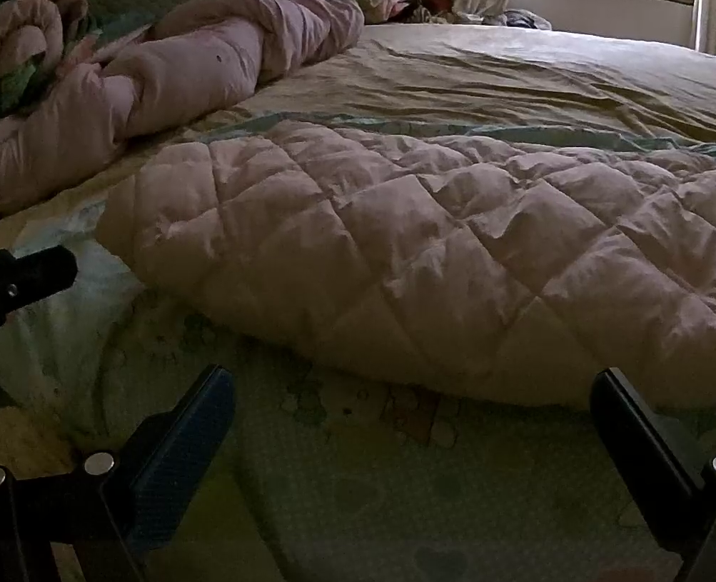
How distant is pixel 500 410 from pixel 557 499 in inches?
2.82

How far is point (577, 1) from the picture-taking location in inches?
80.81

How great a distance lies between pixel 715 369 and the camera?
172mm

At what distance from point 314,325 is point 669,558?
255mm

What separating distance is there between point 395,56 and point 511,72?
1.398ft

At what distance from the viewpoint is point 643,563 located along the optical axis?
16.4 centimetres

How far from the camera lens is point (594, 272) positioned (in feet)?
0.72

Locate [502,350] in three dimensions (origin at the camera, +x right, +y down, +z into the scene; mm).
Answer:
(78, 34, 228)

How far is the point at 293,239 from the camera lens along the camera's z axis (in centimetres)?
28.2

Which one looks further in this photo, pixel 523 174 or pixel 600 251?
pixel 523 174

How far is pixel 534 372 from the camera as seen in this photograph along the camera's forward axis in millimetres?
222

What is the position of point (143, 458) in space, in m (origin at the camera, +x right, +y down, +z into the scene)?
(-0.044, 0.034, 0.077)

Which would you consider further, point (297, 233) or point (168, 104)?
point (168, 104)

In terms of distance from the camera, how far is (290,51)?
1.04 m

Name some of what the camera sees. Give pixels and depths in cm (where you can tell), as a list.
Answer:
- tan sheet (524, 81): 82.4 cm
- green-pink blanket (17, 36)
- rolled pink duvet (145, 96): 78.4 cm

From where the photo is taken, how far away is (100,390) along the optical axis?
31.9 centimetres

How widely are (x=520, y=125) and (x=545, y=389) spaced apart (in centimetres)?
54.4

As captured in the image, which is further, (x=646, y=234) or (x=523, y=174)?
(x=523, y=174)
